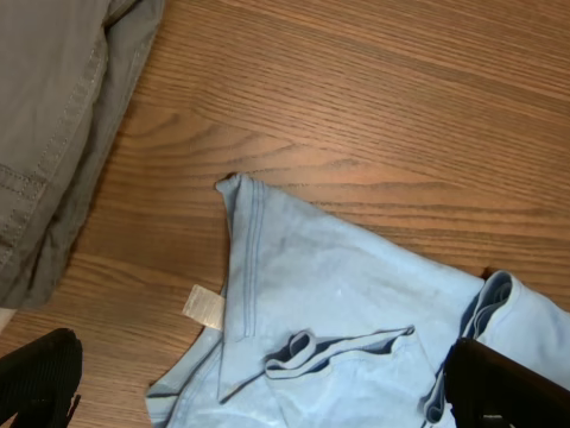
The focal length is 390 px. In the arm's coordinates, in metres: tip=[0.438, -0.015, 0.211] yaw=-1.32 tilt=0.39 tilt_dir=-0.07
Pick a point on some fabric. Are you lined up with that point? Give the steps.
Fabric: at (12, 73)
Going straight down, the gripper lands at: (231, 235)
Error right in the image: about -0.116 m
Error up in the image: about 0.097 m
Image right, in the arm's axes = (cos(yaw), sin(yaw)) = (cos(-1.32), sin(-1.32)) = (0.248, -0.969)
Image up, in the arm's axes = (-sin(yaw), cos(yaw)) = (0.969, 0.248)
Move = error right * image right + error up * image up = -0.116 * (0.248, -0.969) + 0.097 * (0.969, 0.248) = (0.065, 0.136) m
New position = tip + move = (0.438, -0.015) + (0.065, 0.136) = (0.503, 0.121) m
Distance to move = sqrt(0.065^2 + 0.136^2) = 0.151 m
Lined up (within 0.02 m)? 0.151 >= 0.02, so no
